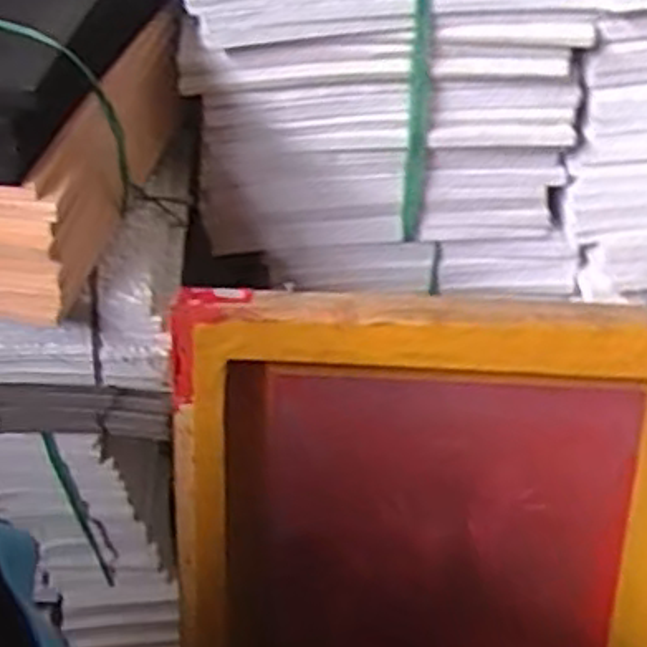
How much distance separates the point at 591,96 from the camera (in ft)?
2.423

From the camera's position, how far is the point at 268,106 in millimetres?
712

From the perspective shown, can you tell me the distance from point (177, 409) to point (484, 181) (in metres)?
0.318

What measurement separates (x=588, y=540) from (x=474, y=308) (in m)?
0.201

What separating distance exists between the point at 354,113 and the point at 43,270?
283 millimetres

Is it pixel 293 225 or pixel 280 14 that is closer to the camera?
pixel 280 14

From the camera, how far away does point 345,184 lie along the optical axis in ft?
2.486

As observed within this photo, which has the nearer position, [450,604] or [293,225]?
[450,604]

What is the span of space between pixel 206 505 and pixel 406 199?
294 mm

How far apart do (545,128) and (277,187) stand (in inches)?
8.24

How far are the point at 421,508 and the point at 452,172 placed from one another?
0.871 ft

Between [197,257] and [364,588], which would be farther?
[197,257]

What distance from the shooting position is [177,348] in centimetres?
61.5

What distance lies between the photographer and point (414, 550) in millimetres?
691

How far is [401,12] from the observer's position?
0.678 meters

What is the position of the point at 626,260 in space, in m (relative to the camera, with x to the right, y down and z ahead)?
(0.246, -0.052, 0.808)

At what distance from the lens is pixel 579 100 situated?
740mm

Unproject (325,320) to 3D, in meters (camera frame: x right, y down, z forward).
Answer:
(0.001, -0.002, 0.602)

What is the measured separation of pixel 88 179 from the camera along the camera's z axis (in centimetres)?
60.4

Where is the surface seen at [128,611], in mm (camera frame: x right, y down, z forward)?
(-165, 243, 797)

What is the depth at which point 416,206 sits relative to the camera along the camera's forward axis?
78.2 cm
